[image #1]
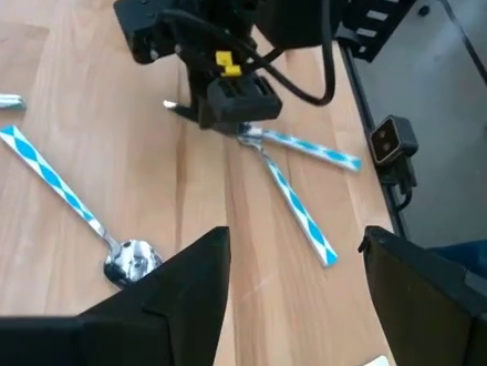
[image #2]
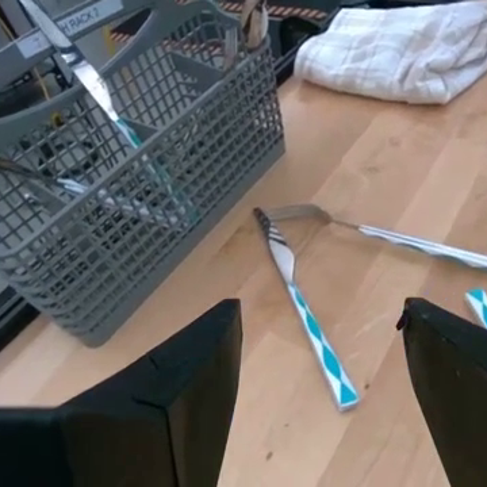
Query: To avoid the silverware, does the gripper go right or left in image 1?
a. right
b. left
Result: a. right
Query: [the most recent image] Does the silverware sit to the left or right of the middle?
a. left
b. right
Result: b. right
